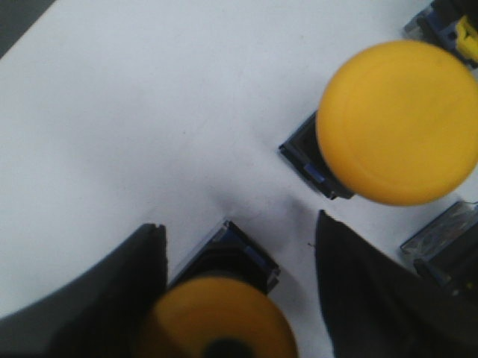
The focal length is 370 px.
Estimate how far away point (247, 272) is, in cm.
12.8
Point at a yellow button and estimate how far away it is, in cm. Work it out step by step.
Position in the image: (397, 113)
Opposite edges: (396, 41), (396, 204)
Span in pixels = 204 - 41 = 163 px
Actual span ≈ 3.7 cm
Depth = focal length × actual span / span in pixels = 370 × 3.7 / 163 = 8.4 cm
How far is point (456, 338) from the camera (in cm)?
6.3
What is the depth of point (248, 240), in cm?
14.8
